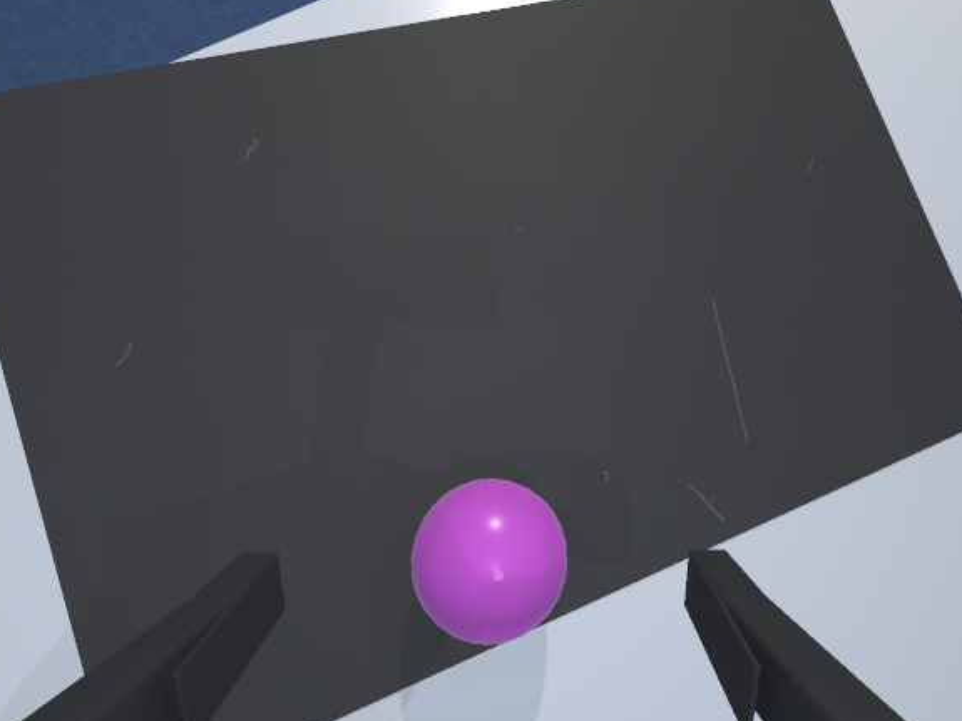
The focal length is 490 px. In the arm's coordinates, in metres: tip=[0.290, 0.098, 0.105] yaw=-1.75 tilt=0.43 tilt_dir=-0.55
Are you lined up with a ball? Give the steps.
Ball: pixel (489, 561)
Going straight down, the gripper lands at: (477, 555)
Error right in the image: about 0.003 m
Error up in the image: about -0.001 m
Image right, in the arm's axes = (cos(yaw), sin(yaw)) = (cos(-1.75), sin(-1.75)) = (-0.178, -0.984)
Image up, in the arm's axes = (-sin(yaw), cos(yaw)) = (0.984, -0.178)
Move = error right * image right + error up * image up = 0.003 * (-0.178, -0.984) + (-0.001) * (0.984, -0.178) = (-0.002, -0.003) m
New position = tip + move = (0.290, 0.098) + (-0.002, -0.003) = (0.288, 0.095) m
Distance to move = sqrt((-0.002)^2 + (-0.003)^2) = 0.004 m
Lined up (within 0.02 m)? 0.004 < 0.02, so yes
